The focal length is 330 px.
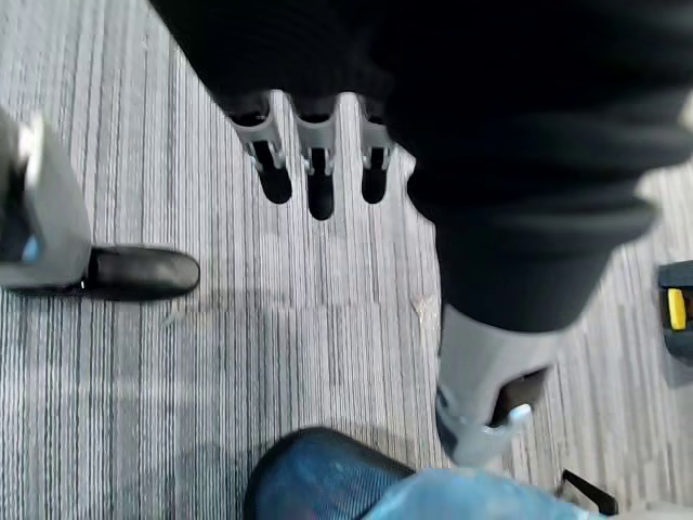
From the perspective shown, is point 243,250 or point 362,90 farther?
point 243,250

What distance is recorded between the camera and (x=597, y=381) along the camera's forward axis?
0.782m

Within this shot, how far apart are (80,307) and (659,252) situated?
1.445 m

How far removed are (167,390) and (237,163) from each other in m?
0.320

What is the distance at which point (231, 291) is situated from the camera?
1.474 ft

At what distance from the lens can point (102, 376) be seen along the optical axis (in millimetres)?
375

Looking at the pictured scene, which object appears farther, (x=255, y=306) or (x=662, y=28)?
(x=255, y=306)

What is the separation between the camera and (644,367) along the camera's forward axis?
0.891 m

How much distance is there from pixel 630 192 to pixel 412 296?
53.6 centimetres

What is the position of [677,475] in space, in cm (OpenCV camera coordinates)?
(89.0, 57.6, 89.4)

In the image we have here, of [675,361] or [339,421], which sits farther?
[675,361]

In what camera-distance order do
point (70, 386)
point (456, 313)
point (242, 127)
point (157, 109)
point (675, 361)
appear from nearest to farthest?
point (456, 313) < point (242, 127) < point (70, 386) < point (157, 109) < point (675, 361)

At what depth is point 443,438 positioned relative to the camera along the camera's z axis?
77 mm

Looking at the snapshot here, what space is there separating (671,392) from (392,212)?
102.4 centimetres

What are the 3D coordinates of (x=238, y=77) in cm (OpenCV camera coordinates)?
(-2.7, -4.4, 7.5)

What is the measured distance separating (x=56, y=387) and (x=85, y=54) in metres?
0.406

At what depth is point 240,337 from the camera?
0.446 meters

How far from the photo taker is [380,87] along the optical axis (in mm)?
64

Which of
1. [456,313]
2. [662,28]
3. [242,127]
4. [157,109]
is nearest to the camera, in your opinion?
[662,28]

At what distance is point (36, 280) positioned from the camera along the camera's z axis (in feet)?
0.737

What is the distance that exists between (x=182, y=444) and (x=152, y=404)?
0.203 feet

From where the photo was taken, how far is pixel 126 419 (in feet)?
1.242

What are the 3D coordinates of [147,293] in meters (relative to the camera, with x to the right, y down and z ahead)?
(-0.248, 0.029, 0.384)
